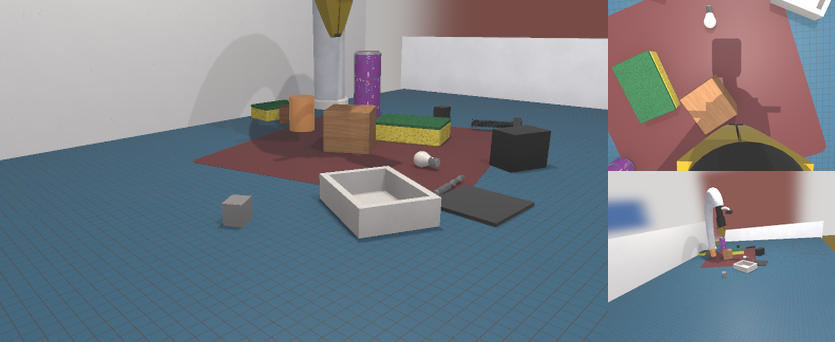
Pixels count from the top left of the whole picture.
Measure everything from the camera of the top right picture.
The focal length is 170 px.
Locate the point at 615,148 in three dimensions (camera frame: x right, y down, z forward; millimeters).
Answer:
(-223, 131, 365)

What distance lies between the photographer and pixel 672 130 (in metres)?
0.349

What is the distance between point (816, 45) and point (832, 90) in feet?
0.293

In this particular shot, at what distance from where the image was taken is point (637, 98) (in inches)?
12.12

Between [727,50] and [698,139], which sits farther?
[698,139]

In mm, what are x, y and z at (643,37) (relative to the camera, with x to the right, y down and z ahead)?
(-147, -91, 323)

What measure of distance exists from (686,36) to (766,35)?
147 millimetres

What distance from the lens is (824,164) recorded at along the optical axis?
13.35 inches

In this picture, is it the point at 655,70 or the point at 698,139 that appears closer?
the point at 655,70

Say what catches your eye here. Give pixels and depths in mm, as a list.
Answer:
- bulb [710, 18]: 290 mm
- block [710, 105]: 268 mm
- sponge [646, 86]: 303 mm

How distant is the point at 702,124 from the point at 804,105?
196 mm

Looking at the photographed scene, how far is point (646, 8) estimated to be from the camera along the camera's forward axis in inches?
12.39

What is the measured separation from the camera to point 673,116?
1.130 feet

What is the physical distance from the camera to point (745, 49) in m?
0.314

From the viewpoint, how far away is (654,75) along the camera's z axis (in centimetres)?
29.9

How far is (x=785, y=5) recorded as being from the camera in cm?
28.4

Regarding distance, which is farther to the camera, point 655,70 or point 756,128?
point 756,128

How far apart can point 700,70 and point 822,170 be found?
0.315m
